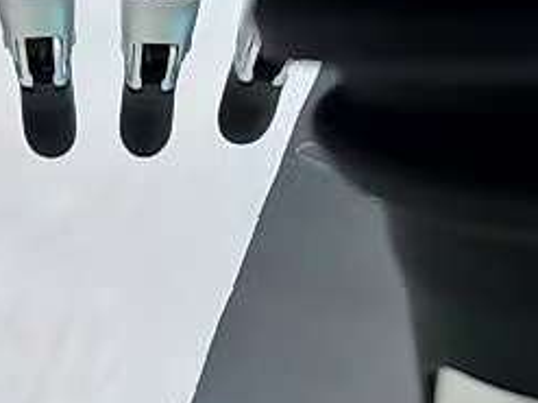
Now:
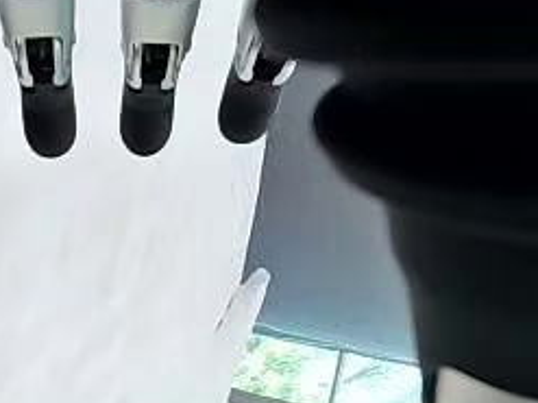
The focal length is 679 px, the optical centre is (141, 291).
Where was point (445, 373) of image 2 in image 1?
on the gripper
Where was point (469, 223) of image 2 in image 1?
on the gripper
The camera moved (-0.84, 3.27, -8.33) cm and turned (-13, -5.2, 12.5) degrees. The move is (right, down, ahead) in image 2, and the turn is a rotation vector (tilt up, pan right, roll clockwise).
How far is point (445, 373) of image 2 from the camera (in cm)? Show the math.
Same point in image 1: it moves with the camera, so can't triangulate
Depth ≈ 7.5 cm
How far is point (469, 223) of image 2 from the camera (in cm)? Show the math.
Same point in image 1: it moves with the camera, so can't triangulate
Depth ≈ 6.1 cm
